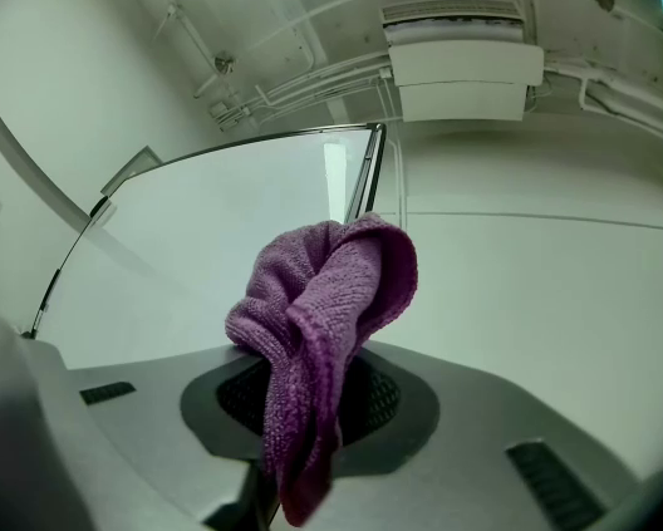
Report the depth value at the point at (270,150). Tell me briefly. 28 centimeters.
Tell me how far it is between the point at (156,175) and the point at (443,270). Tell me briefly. About 113 centimeters.
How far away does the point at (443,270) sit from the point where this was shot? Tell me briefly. Estimated at 76 centimeters.
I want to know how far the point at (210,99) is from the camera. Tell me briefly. Roughly 132 centimeters.
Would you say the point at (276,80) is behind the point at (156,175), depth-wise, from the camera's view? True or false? true
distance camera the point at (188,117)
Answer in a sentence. Its depth is about 125 centimeters.
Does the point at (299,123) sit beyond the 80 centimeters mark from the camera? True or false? true
